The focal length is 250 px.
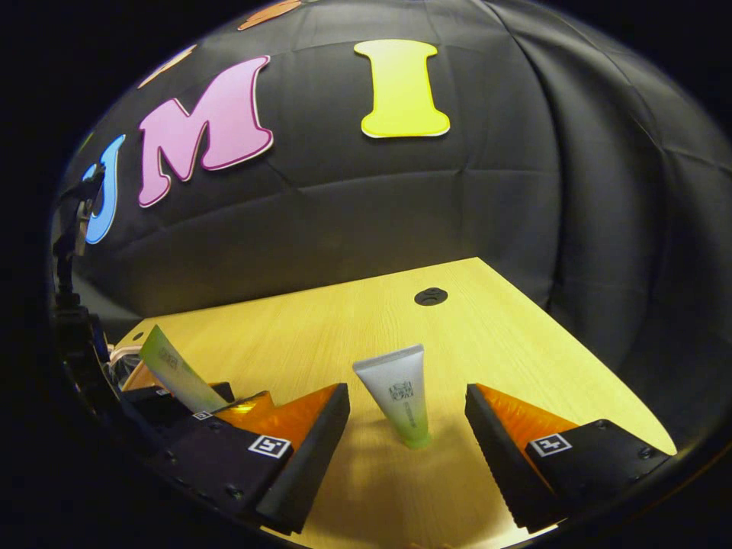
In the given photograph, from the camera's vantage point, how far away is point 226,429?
6.9 centimetres

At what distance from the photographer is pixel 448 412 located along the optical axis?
173mm

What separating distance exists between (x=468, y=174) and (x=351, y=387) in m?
0.45

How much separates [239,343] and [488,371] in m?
0.39

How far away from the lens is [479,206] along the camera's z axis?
438 millimetres

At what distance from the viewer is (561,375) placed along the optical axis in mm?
160

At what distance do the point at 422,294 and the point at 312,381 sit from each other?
0.24 m

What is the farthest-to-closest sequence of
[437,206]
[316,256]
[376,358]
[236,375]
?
[316,256] > [437,206] > [236,375] > [376,358]

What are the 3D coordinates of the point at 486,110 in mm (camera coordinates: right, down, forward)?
(222, -380, 342)

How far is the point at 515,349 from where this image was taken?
0.22 metres

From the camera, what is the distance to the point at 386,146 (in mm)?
378

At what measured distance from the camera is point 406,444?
5.76 inches

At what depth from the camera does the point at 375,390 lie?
0.11 meters

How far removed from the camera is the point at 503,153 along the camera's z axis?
382 mm

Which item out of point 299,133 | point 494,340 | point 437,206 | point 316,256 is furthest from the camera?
point 316,256

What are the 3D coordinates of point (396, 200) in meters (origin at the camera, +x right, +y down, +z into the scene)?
(0.052, -0.156, 0.431)

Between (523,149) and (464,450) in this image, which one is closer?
(464,450)

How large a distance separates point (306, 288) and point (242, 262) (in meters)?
0.16

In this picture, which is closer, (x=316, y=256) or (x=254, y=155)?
(x=254, y=155)

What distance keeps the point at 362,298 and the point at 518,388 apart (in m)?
0.31

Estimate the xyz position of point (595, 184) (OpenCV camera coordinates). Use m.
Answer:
(0.473, -0.229, 0.310)

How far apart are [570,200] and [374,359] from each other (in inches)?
23.04
